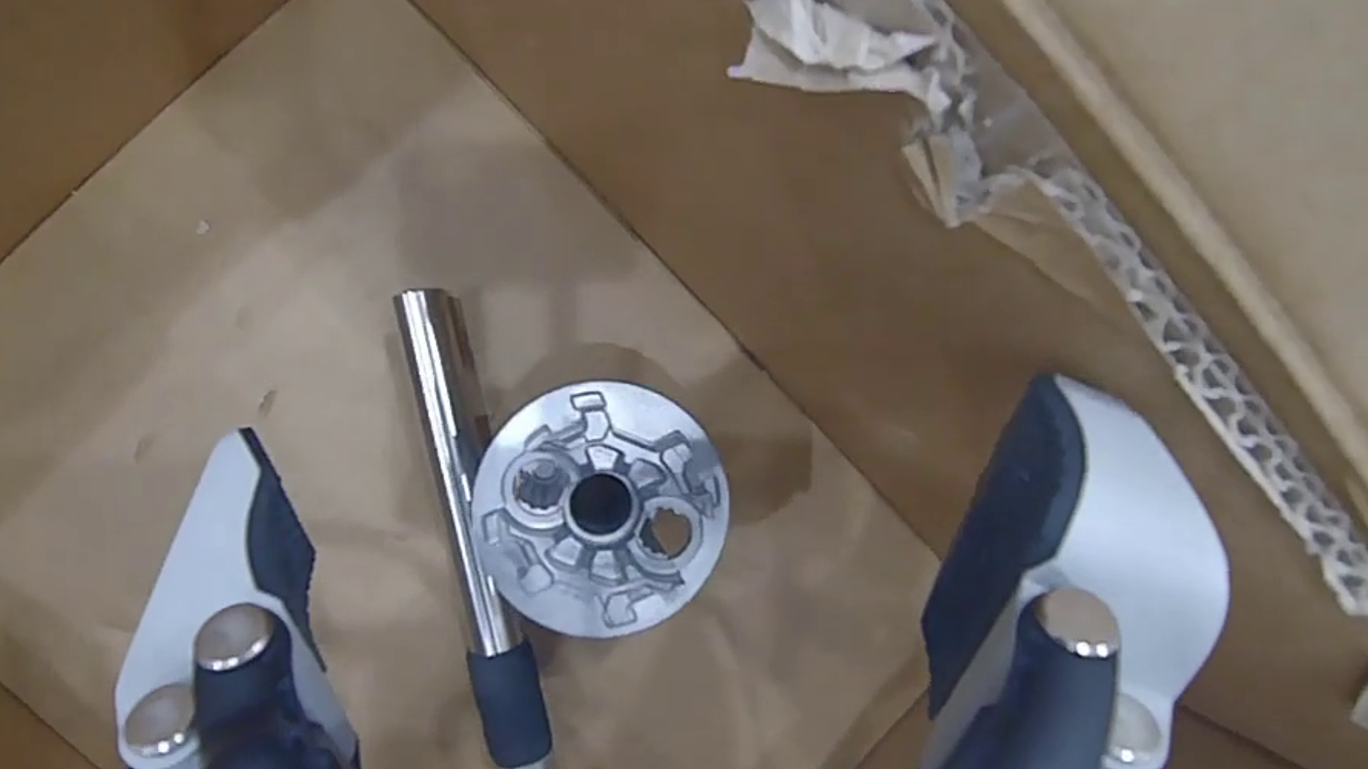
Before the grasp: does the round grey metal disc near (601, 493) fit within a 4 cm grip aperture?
no
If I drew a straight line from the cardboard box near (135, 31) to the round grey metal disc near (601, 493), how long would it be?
about 15.0 cm
